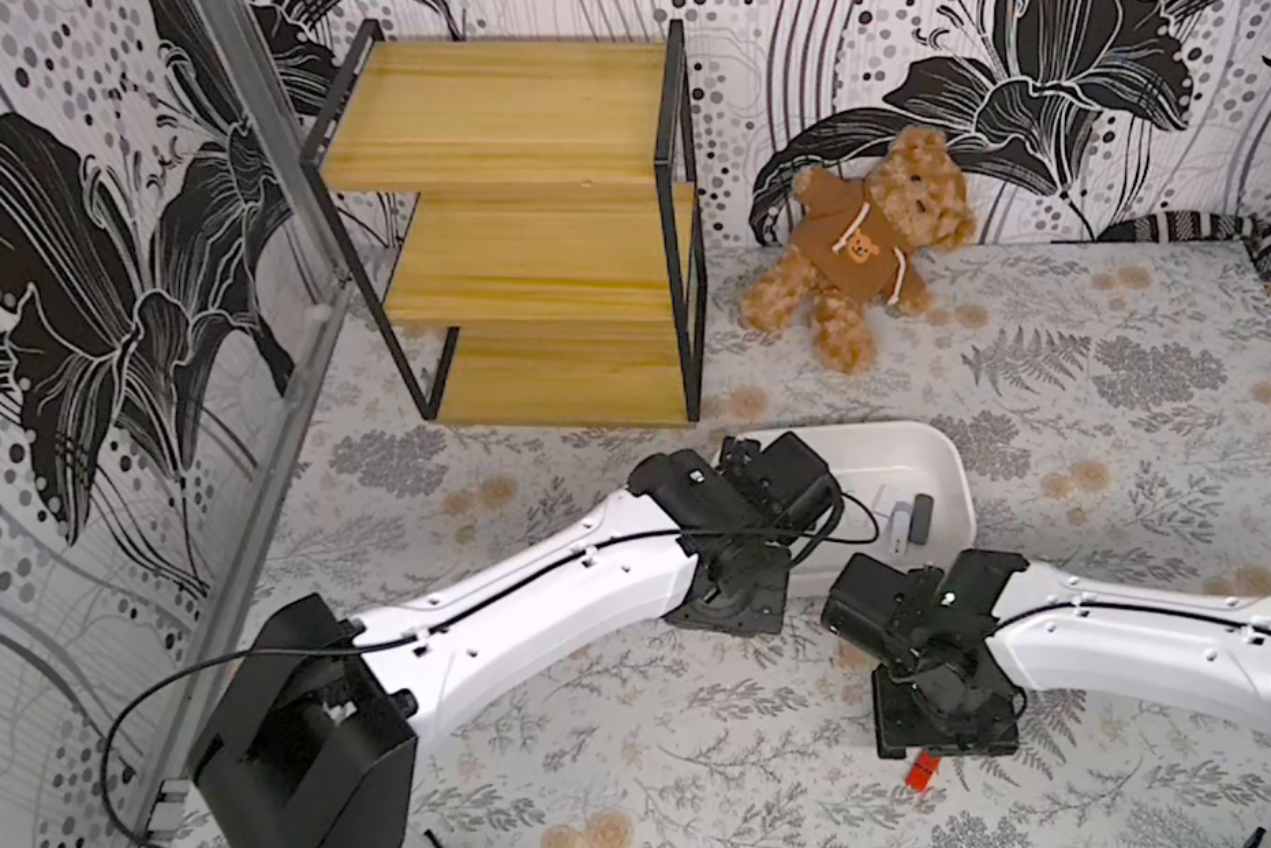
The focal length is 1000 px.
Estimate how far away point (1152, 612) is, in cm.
53.7
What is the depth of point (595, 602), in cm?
52.4
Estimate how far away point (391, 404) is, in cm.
109.4
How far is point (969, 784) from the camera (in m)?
0.84
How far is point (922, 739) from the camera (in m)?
0.75
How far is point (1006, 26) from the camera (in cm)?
105.0
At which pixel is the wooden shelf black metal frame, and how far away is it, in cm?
(530, 245), 101.5 cm
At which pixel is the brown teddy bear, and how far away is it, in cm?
(860, 241), 112.0 cm
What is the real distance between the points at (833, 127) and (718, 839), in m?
0.74
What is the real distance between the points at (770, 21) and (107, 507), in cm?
76.5
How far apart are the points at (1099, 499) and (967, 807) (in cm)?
34.0
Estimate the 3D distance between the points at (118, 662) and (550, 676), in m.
0.37
